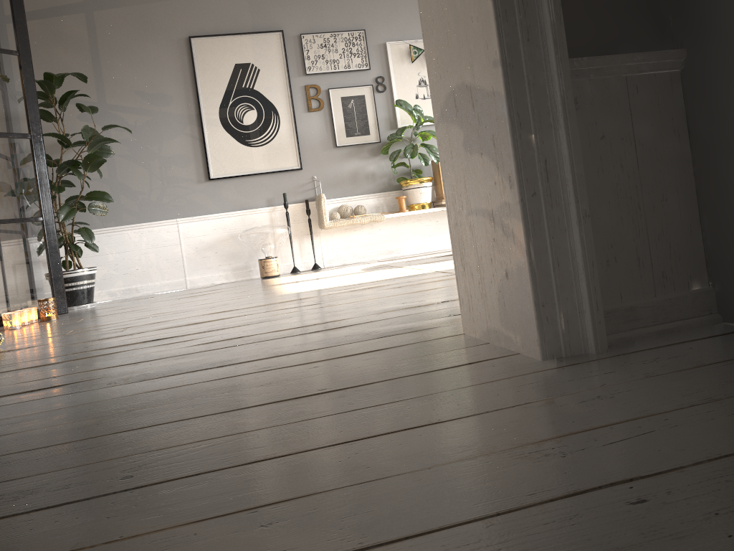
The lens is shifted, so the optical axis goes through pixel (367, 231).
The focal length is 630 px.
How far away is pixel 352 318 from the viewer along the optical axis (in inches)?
87.8

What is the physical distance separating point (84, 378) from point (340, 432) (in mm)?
1098

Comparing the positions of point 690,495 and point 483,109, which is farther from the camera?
point 483,109

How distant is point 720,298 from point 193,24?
5.03 meters

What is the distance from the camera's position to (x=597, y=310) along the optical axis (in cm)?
125

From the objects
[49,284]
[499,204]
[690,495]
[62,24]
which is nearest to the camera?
[690,495]

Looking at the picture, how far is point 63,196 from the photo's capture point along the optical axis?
518 cm

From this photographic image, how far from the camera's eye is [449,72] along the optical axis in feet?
4.94

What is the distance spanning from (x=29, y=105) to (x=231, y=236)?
186 centimetres

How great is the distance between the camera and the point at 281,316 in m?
2.56

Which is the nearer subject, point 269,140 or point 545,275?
point 545,275

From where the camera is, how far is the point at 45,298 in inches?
164

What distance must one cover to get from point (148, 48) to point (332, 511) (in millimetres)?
5309

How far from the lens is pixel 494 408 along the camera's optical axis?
100 cm

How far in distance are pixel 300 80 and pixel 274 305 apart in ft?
10.2

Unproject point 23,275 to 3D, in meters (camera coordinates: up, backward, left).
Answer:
(-0.28, -4.07, 2.21)

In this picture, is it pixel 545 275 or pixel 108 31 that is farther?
pixel 108 31

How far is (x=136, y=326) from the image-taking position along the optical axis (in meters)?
2.94

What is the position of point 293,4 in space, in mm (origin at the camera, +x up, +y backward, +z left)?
(2017, -5630, 652)

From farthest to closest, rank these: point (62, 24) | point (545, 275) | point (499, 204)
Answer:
1. point (62, 24)
2. point (499, 204)
3. point (545, 275)

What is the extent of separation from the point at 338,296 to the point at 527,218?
1853mm

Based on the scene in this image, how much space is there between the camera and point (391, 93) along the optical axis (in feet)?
19.1

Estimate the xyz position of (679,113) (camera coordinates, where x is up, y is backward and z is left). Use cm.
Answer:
(26, -138, -68)
